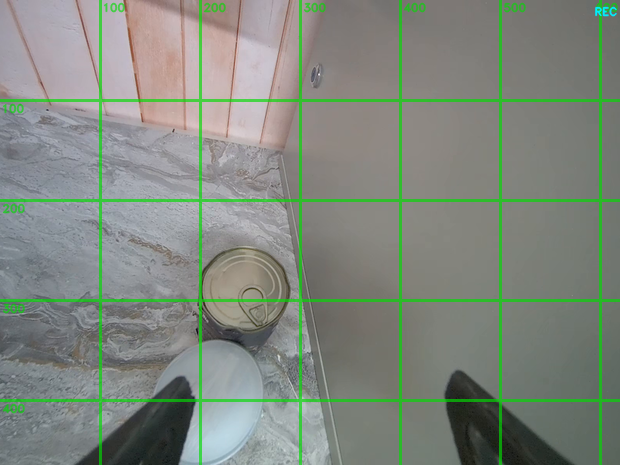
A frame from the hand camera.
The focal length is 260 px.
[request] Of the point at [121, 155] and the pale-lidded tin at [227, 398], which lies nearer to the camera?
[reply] The pale-lidded tin at [227, 398]
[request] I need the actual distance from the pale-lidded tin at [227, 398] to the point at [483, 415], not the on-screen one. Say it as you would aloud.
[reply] Seventeen centimetres
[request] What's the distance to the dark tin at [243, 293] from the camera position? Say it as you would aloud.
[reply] Twenty-two centimetres
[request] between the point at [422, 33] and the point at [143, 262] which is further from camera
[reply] The point at [143, 262]
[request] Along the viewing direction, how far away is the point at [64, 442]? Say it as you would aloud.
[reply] Twenty-one centimetres
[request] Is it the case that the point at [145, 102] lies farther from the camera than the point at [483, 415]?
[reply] Yep
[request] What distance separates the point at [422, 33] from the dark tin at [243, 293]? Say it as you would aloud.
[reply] Twenty-two centimetres
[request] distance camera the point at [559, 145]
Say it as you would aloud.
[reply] Ten centimetres
